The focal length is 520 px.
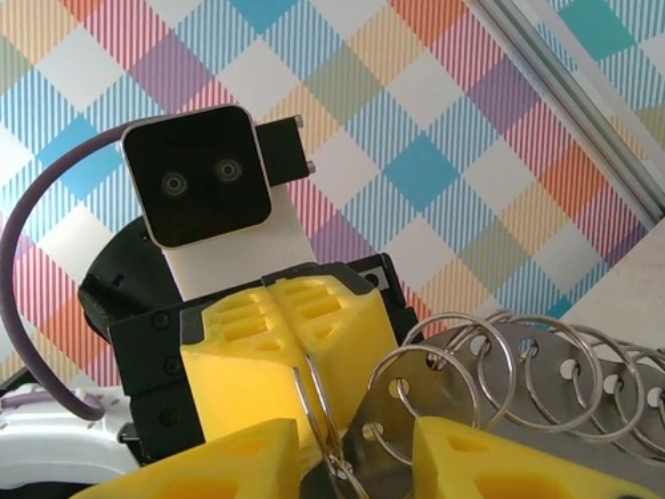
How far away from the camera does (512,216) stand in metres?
0.81

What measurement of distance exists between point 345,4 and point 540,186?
40.7 centimetres

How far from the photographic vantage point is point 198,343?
0.400ft

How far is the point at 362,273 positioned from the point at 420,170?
2.031 ft

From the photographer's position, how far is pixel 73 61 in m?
0.73

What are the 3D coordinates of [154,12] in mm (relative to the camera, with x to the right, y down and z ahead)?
(-250, -333, 736)

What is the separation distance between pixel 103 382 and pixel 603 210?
2.689ft

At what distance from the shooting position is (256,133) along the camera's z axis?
0.18 m

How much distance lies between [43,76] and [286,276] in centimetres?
72.5

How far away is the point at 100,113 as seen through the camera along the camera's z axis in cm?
74.2

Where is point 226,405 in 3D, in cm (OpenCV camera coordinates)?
(-2.2, 3.3, 11.1)

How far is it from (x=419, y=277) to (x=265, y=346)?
70.6 cm

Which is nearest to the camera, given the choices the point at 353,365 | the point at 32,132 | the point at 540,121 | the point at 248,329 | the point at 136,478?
the point at 136,478

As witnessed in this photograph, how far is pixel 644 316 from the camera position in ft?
2.08

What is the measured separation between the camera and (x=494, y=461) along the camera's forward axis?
72mm

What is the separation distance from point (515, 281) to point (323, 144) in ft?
1.21

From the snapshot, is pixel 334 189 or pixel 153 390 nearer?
pixel 153 390

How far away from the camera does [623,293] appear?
697 millimetres

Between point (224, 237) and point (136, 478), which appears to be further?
point (224, 237)

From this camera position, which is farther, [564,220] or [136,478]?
[564,220]

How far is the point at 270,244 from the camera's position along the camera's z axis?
0.18m

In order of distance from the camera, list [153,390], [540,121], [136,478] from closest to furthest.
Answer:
[136,478], [153,390], [540,121]

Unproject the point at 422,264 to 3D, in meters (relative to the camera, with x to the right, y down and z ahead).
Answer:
(0.138, 0.023, 0.801)
